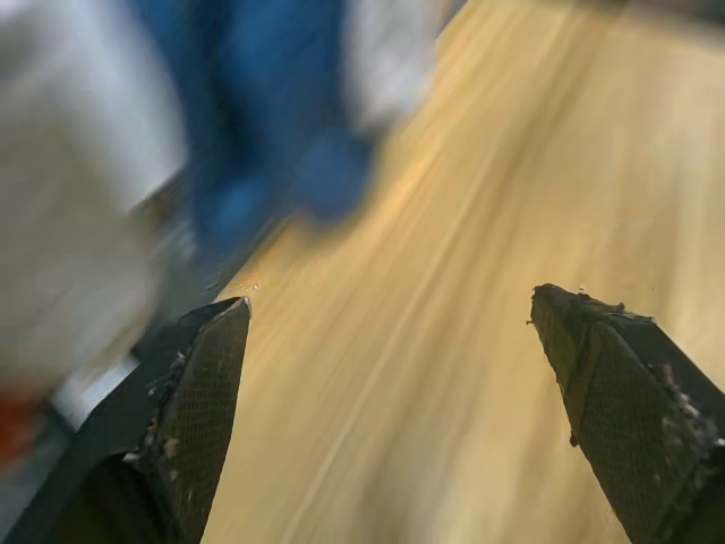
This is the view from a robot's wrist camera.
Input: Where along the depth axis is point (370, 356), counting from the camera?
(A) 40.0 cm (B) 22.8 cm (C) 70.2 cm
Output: (B)
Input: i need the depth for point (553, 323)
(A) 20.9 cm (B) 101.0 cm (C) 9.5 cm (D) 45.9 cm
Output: (C)
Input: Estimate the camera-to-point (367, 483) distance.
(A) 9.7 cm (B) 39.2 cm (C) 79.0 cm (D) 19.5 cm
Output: (D)
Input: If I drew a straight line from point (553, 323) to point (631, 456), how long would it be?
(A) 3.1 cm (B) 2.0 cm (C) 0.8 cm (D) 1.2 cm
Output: (A)
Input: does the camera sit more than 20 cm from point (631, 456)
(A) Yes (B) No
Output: (B)
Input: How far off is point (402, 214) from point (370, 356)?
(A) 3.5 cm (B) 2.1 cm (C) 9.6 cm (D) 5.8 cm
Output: (C)
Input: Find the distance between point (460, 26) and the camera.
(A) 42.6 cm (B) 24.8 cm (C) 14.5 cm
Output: (A)
